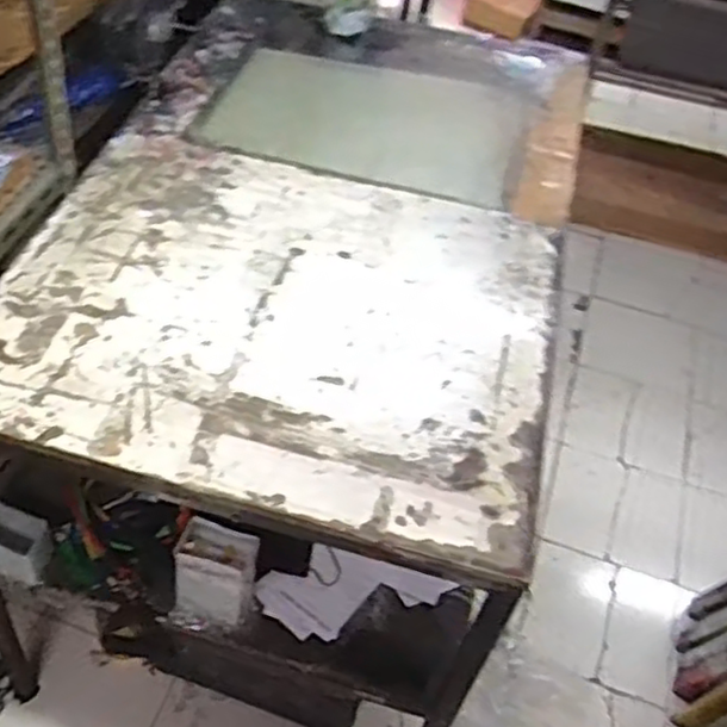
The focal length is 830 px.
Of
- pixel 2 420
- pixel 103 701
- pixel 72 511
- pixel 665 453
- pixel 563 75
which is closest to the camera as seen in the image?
pixel 2 420

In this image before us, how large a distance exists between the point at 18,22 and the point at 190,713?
1.198m

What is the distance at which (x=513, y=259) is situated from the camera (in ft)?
4.036

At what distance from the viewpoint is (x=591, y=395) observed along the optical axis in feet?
7.407

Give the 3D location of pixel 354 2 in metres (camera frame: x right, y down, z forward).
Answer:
(-0.028, -0.718, 1.757)

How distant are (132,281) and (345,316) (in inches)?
11.25

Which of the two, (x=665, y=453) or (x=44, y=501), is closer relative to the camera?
(x=44, y=501)

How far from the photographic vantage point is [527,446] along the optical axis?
0.983 meters

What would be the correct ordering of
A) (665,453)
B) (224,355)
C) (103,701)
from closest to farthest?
(224,355)
(103,701)
(665,453)

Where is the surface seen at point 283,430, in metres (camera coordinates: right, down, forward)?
(-0.094, 0.079, 0.940)

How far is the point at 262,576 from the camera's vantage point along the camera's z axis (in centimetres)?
115.9

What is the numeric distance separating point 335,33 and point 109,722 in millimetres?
1410

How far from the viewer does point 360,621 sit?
45.17 inches

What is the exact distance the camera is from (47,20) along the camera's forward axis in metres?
1.079

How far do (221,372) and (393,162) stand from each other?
67.1cm

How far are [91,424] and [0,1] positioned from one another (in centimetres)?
67.6

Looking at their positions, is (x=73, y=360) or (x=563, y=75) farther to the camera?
(x=563, y=75)

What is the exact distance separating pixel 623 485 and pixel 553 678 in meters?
0.586

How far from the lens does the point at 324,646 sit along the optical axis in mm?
1106

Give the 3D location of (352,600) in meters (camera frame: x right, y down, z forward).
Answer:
(-0.017, 0.338, 1.155)

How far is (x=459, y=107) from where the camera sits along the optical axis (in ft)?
4.989

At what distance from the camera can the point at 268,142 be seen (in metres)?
1.558

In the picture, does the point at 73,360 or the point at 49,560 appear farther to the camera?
the point at 49,560
